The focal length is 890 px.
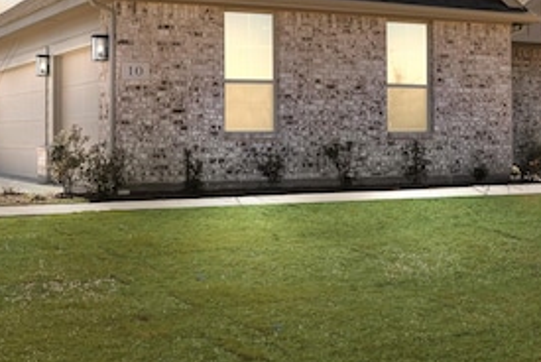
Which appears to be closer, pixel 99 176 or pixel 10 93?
pixel 99 176

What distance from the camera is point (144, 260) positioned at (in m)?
8.66

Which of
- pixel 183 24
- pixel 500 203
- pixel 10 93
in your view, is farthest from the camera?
pixel 10 93

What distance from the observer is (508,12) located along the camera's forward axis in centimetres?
1826

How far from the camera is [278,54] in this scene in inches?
635

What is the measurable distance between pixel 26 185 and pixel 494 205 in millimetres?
9627

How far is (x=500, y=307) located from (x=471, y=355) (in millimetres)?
1329

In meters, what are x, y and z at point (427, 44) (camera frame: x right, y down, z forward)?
(3.19, -2.77, 17.71)

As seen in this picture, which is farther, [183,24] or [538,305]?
[183,24]

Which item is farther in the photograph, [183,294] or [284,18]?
[284,18]

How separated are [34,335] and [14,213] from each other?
6.33 meters

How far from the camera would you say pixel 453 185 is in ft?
56.3

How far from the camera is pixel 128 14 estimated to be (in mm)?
14880

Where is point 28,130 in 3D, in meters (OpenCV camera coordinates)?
(-5.51, -1.15, 20.57)

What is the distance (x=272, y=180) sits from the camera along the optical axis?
16.0m

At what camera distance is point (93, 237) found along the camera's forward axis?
9.95 m

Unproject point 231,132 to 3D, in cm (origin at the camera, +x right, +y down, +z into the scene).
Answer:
(-69, -86, 1582)

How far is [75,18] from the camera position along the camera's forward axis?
1705cm

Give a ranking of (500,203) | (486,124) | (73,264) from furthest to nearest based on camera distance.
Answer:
(486,124) → (500,203) → (73,264)

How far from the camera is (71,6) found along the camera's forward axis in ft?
52.8

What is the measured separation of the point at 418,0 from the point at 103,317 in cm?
1237

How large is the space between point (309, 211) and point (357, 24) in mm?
6165

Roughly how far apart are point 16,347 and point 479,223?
670 centimetres
